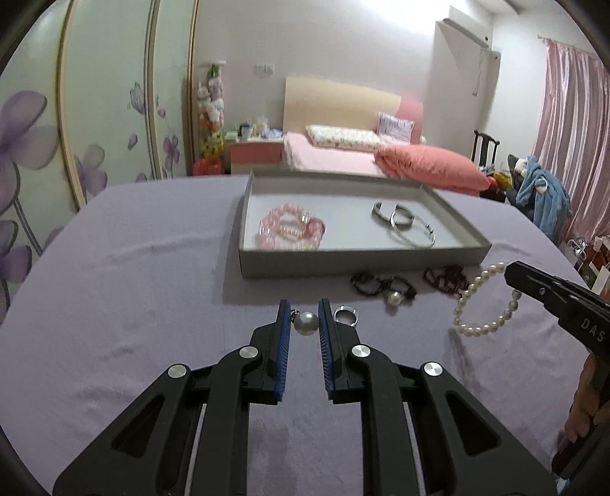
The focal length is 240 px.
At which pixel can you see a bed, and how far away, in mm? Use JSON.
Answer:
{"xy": [343, 158], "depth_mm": 1564}

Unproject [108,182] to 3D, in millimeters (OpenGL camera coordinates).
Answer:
(-889, 295, -762)

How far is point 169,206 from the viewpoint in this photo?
315 mm

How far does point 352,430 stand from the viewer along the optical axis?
4.62 inches

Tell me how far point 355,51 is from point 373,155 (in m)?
1.120

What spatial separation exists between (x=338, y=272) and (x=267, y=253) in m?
0.074

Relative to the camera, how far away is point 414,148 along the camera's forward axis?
1.283 m

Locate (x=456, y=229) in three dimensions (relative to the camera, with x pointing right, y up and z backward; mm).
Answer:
(246, 31, -323)

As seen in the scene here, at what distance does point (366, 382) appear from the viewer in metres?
0.062

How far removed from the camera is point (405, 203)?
39.4 centimetres

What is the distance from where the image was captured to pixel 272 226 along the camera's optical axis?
27.3 centimetres

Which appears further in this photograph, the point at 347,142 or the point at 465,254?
the point at 347,142

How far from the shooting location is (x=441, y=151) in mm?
1272

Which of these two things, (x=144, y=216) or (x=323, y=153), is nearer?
(x=144, y=216)

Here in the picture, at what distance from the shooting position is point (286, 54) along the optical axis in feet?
5.188

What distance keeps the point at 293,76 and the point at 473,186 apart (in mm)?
1750

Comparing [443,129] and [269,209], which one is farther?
[443,129]

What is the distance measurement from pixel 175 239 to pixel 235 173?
5.967 feet
